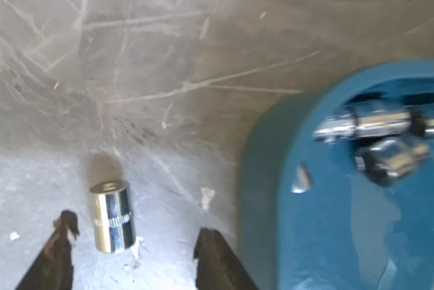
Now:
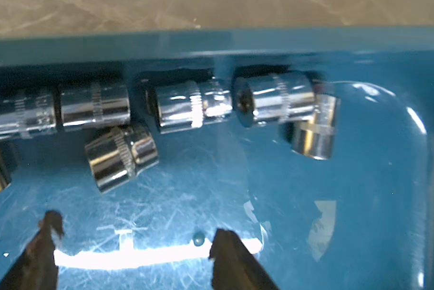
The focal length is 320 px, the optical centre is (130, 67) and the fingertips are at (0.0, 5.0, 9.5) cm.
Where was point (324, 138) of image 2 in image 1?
out of view
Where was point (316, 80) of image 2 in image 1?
out of view
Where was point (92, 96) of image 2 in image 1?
[380, 110]
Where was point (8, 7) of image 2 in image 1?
[287, 46]
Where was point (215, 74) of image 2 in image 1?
out of view
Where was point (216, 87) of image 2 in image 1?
out of view
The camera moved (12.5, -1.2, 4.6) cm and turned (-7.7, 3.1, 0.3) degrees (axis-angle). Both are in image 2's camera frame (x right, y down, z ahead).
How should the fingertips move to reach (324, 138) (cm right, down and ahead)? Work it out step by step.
In image 1: out of view, so can't triangulate
Estimated depth ≈ 13.1 cm
Right of the camera ≈ 8.0 cm
Down from the camera ≈ 2.7 cm
Offset = (right, down, depth) − fingertips = (8.0, 2.7, 13.1) − (0.0, 5.0, 9.5) = (8.0, -2.3, 3.6) cm
Is that point where the fingertips would close? no
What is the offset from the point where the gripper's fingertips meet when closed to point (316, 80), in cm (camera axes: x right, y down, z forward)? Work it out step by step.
In image 1: out of view, so can't triangulate
Estimated depth ≈ 13.6 cm
Right of the camera = (x − centre x) × depth ÷ focal length = (316 − 130) × 13.6 ÷ 320 = 7.9 cm
Down from the camera = (y − centre y) × depth ÷ focal length = (80 − 67) × 13.6 ÷ 320 = 0.6 cm
Offset = (right, down, depth) − fingertips = (7.9, 0.6, 13.6) − (0.0, 5.0, 9.5) = (7.9, -4.4, 4.1) cm
Is that point where the fingertips would close? no
